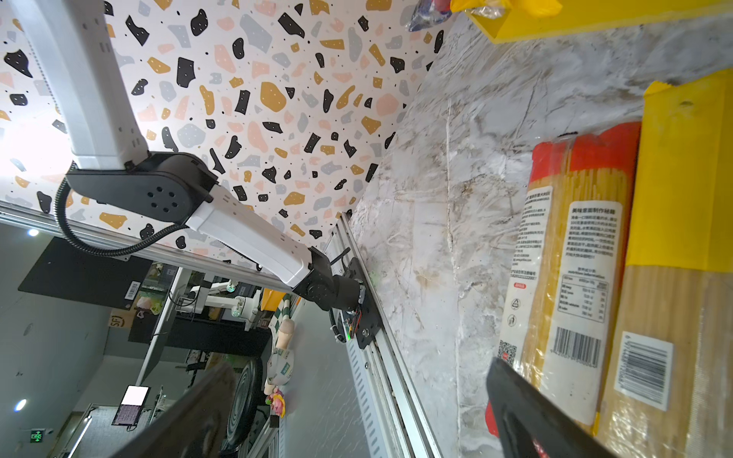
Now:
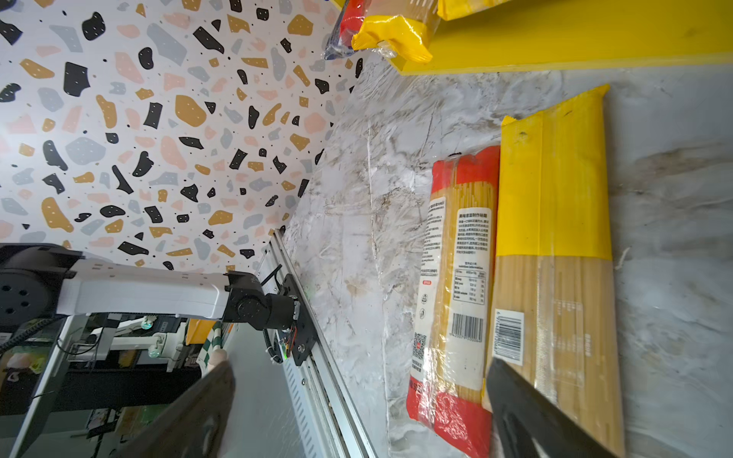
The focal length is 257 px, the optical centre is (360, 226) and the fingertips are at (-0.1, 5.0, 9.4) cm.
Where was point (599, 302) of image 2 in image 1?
out of view
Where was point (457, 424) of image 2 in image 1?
out of view
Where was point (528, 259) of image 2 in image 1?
[686, 274]
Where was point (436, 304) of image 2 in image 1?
[533, 312]
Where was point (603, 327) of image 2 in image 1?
out of view
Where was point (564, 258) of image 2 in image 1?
out of view
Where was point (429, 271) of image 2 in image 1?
[524, 272]
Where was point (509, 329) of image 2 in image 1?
[646, 361]
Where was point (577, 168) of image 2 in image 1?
out of view
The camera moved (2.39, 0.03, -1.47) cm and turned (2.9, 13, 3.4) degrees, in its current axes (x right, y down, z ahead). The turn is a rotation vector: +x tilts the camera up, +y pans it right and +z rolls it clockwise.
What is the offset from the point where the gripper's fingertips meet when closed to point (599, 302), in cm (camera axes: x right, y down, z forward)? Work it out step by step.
Match in image 1: out of view, so can't triangulate
Depth ≈ 18.7 cm
Right of the camera ≈ 17.4 cm
Down from the camera ≈ 5.2 cm
Offset = (right, down, depth) - fingertips = (17.4, 5.2, 18.7) - (-0.1, 5.0, 9.4) = (17.5, 0.2, 9.3) cm
Between the fingers? no
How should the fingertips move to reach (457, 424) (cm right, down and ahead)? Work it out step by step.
Match in image 1: out of view, so can't triangulate
Depth ≈ 22.9 cm
Right of the camera ≈ 8.7 cm
Down from the camera ≈ 16.6 cm
Offset = (right, down, depth) - fingertips = (8.7, 16.6, 22.9) - (-0.1, 5.0, 9.4) = (8.8, 11.6, 13.5) cm
Between the fingers? no
